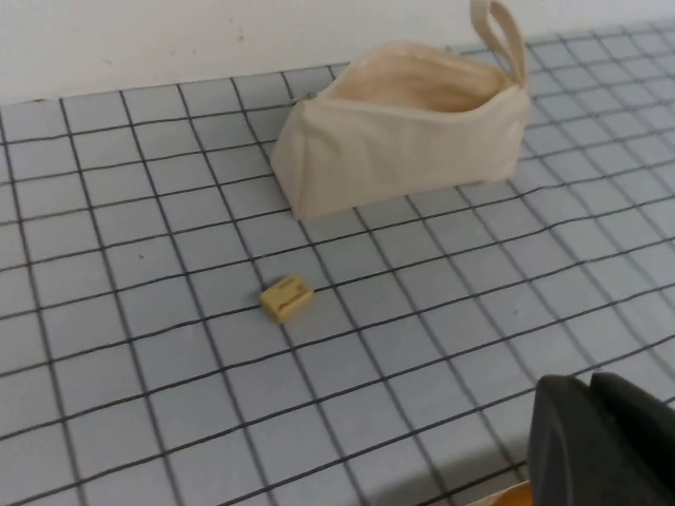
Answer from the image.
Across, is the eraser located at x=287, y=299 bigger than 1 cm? Yes.
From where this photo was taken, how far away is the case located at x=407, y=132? 46.4 cm.
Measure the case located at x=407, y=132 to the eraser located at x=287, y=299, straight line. 14.9 cm.
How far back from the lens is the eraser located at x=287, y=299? 45.0 cm.
